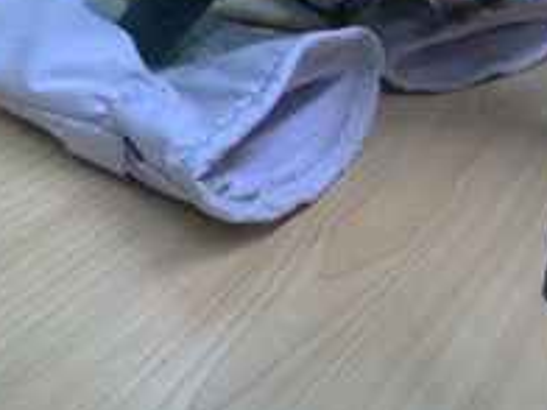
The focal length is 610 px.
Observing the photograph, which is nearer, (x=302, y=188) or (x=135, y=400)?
(x=135, y=400)

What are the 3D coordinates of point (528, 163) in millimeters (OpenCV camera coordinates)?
(96, -16, 243)

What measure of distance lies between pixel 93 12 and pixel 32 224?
0.291 feet

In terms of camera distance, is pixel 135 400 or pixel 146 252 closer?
pixel 135 400

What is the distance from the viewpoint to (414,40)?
265 mm

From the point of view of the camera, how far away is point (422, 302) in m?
0.182

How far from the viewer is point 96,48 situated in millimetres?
207

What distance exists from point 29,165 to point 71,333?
82mm

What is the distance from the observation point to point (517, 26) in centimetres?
29.4

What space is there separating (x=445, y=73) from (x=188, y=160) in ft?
0.518

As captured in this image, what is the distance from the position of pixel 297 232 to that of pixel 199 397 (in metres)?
0.068

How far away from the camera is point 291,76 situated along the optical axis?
188 mm

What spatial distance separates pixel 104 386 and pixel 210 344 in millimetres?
29

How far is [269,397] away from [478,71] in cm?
19.8

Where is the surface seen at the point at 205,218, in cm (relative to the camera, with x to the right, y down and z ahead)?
(-2.3, 0.4, 20.1)

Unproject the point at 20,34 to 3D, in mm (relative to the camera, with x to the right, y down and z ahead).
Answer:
(-95, -64, 214)

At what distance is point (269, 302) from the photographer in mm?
175

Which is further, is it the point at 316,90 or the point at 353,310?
the point at 316,90

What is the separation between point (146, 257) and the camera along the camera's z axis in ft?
0.603

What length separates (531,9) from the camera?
287 mm

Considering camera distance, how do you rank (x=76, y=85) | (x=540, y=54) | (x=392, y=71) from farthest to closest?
(x=540, y=54), (x=392, y=71), (x=76, y=85)

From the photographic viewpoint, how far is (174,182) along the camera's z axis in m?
0.182

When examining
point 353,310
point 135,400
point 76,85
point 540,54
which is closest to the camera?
point 135,400
